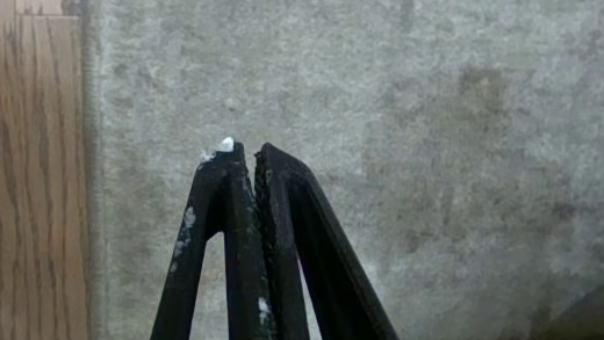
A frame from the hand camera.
[request] Using depth, how far is point 322,125 from point 430,250? A rough figure will do.
[reply] Roughly 0.11 meters in a straight line.
[request] Tell me the distance between the camera and point 21,159. A rough figure will do.
[reply] Somewhere near 0.46 meters.
[request] is point 322,125 closer than 0.2 meters to the camera
Yes or no?
[reply] no
[request] Can you tell how far point 137,262 is from the camera? A rough figure will do.
[reply] About 0.48 meters.
[request] Distance of point 137,262 relative to point 85,173? A rough figure will do.
[reply] Around 0.07 meters, point to point.
